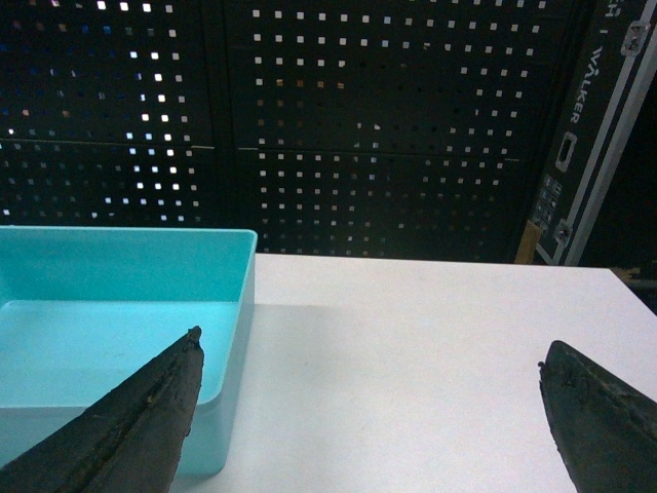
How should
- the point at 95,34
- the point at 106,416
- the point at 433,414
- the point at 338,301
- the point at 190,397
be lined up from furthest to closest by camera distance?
the point at 95,34, the point at 338,301, the point at 433,414, the point at 190,397, the point at 106,416

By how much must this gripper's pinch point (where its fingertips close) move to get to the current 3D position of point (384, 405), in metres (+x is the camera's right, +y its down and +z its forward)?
(0.039, 0.125, 0.301)

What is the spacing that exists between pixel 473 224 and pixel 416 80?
330 millimetres

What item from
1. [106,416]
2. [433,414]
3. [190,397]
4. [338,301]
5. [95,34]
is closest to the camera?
[106,416]

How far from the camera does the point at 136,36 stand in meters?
0.699

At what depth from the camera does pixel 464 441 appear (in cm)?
37.3

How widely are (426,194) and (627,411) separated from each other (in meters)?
0.810

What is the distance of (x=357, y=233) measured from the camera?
90.0cm

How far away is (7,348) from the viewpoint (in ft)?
1.445

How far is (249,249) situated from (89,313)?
21.0 centimetres

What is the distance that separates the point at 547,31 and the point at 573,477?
820 mm

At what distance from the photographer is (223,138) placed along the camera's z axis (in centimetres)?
79.2

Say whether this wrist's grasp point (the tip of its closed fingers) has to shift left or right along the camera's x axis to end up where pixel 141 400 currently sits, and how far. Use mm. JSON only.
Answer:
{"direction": "left", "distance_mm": 45}

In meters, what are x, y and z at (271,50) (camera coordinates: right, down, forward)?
(-0.112, -0.355, 0.711)

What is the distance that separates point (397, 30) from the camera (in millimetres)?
699

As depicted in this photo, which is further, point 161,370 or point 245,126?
point 245,126

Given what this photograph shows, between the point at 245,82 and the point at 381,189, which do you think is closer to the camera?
the point at 245,82

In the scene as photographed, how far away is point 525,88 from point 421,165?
231 mm

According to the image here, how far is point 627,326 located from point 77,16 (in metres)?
0.958

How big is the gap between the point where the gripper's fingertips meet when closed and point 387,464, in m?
0.298

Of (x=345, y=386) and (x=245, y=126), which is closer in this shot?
(x=345, y=386)

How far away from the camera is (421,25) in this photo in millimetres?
696

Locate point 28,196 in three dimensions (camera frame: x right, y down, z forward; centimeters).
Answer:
(-64.7, -12.2, 85.8)

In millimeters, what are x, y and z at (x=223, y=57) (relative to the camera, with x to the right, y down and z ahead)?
(-197, -346, 715)

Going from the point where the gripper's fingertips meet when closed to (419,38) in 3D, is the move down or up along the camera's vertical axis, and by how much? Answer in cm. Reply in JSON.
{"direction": "up", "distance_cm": 39.7}

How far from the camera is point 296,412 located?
1.279ft

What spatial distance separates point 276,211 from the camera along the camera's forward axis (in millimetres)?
872
